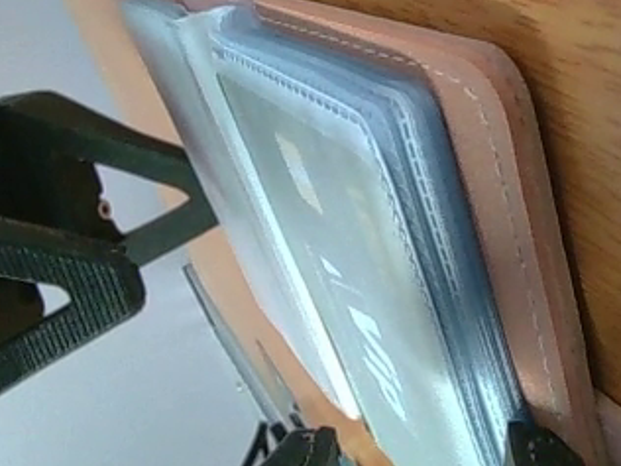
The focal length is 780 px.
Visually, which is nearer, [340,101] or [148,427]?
[340,101]

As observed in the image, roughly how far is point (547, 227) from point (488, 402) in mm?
29

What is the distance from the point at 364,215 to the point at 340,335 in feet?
0.167

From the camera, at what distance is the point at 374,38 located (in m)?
0.080

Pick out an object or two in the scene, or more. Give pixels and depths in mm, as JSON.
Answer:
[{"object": "leather cover", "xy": [484, 181], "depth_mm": 70}]

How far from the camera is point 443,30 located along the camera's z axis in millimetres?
74

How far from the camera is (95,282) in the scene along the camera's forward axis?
18.1 centimetres

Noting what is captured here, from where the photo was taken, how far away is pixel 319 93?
0.085 meters

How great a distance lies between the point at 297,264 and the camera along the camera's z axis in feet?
0.468

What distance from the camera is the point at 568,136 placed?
0.062m

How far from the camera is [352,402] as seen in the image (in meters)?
0.163

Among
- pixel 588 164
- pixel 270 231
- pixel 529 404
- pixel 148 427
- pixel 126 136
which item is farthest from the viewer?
pixel 148 427

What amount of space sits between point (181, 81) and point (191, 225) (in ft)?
0.298

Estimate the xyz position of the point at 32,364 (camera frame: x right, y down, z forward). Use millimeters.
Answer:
(-64, 31, 193)

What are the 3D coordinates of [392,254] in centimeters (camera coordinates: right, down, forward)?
(0.9, 0.2, 8.8)

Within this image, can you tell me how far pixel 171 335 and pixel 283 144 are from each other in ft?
2.318

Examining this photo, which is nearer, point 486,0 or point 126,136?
point 486,0

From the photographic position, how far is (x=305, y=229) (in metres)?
0.122
